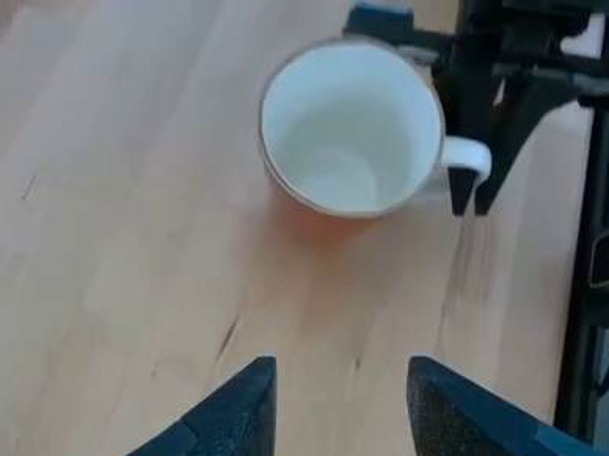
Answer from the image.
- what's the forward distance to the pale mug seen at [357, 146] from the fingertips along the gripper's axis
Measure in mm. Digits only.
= 191
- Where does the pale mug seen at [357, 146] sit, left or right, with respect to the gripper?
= right
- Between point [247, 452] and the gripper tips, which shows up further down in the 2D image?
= point [247, 452]
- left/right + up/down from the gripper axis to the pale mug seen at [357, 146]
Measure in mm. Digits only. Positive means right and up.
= [24, 33]
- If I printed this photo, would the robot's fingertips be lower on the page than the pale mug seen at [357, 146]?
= yes
